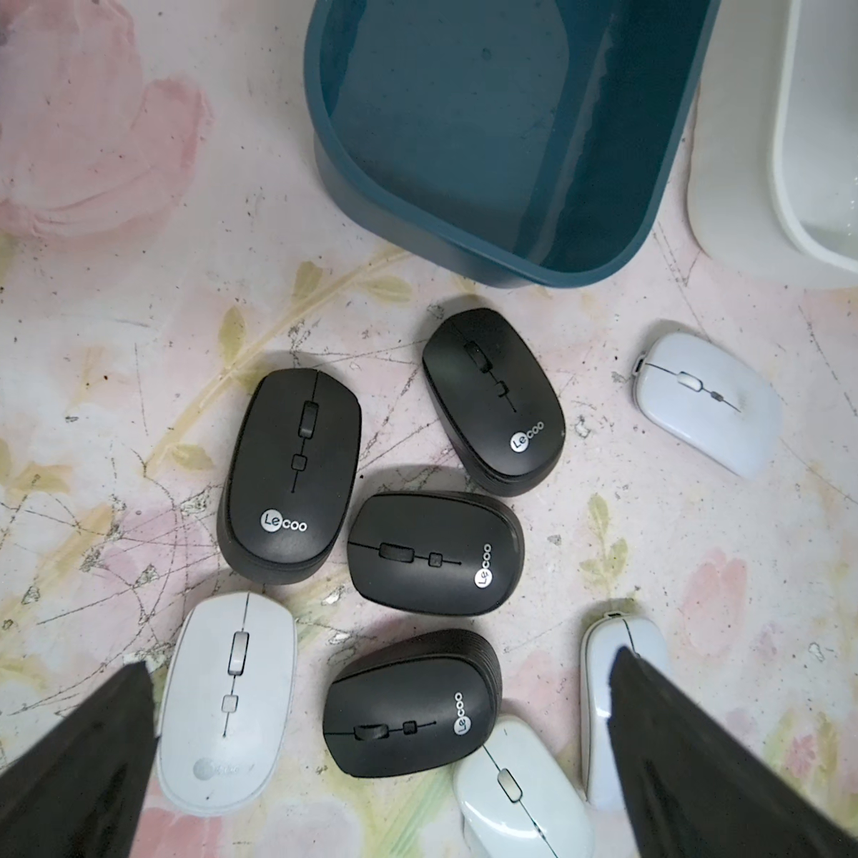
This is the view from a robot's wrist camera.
* **fingertip-to-glossy white mouse at (x=525, y=811) lateral offset:** Right: 7.6 centimetres
* **the glossy white mouse at (x=525, y=811) depth along approach from the gripper tips:** 7.9 centimetres
* **Wrist camera up/down from the gripper's centerline toward the glossy white mouse at (x=525, y=811):** Down
